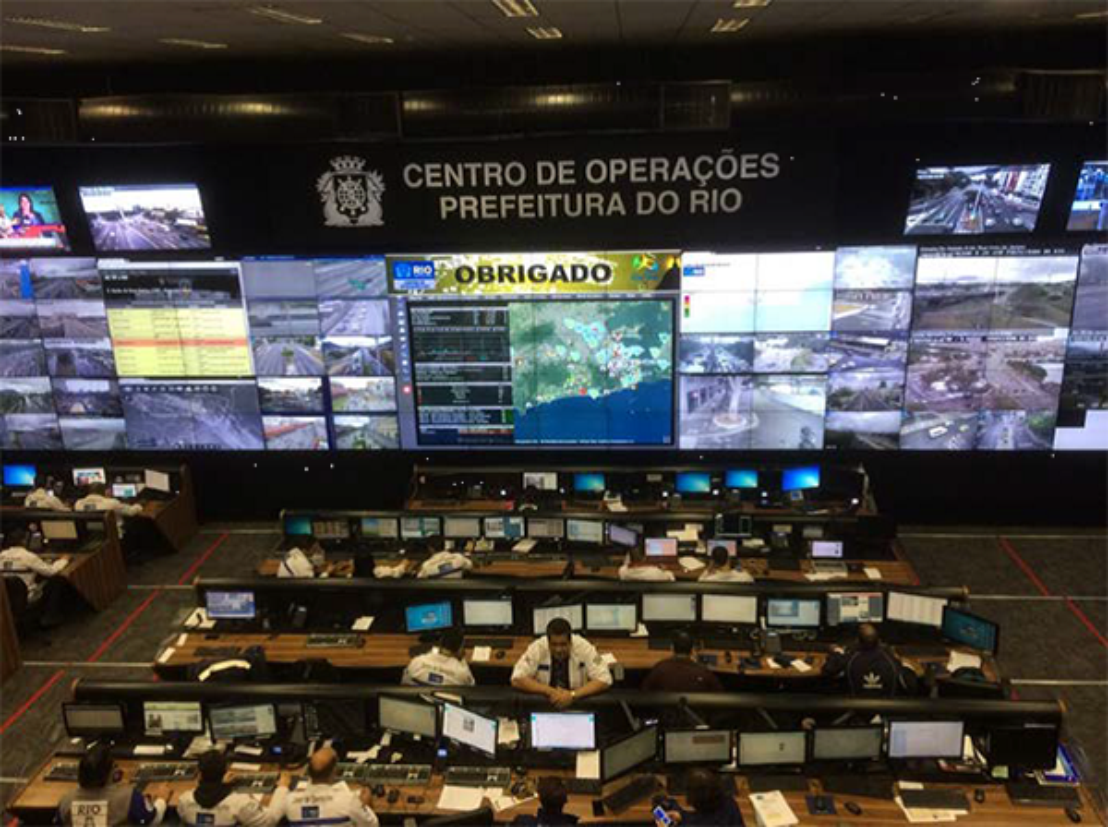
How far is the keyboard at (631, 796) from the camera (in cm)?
479.7
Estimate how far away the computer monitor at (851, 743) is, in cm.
489.8
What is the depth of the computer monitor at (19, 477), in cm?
968.0
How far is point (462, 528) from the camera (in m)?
8.03
